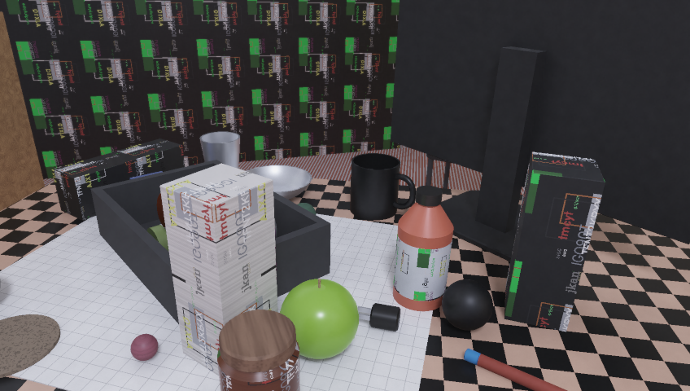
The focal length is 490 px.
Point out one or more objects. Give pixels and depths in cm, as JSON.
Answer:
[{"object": "mug", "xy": [377, 186], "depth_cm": 78.6}, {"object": "plug", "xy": [382, 316], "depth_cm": 54.6}, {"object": "box", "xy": [219, 252], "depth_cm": 42.3}]

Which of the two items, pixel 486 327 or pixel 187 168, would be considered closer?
pixel 486 327

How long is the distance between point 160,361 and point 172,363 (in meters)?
0.014

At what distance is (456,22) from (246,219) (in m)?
0.504

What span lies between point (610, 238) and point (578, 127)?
0.729 feet

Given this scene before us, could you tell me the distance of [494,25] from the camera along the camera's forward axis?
2.345ft

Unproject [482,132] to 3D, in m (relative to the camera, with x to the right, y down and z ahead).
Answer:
(0.217, -0.099, 0.775)

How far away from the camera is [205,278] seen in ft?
1.456

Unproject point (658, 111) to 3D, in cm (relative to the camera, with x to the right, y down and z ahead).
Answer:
(37.1, -10.0, 58.3)

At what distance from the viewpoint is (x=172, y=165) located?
90.3cm

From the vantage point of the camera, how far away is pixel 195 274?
45.1cm

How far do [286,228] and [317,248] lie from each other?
0.274 ft

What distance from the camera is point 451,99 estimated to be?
0.804m

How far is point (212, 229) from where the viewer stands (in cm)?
41.2

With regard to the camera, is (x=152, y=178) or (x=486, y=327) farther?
(x=152, y=178)

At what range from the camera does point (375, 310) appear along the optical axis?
55.0 centimetres

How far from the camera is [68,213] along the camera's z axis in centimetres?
80.1

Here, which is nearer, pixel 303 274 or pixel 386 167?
pixel 303 274
